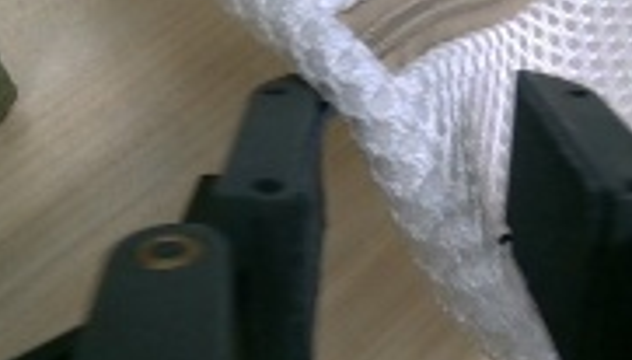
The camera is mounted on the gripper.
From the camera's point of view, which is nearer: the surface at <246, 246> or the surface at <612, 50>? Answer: The surface at <246, 246>.
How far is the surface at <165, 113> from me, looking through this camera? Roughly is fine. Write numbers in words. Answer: One hundred forty-three millimetres.
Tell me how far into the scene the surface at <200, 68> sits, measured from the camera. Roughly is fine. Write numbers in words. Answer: One hundred forty-six millimetres.
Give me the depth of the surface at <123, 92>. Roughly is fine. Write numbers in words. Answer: One hundred forty-two millimetres.
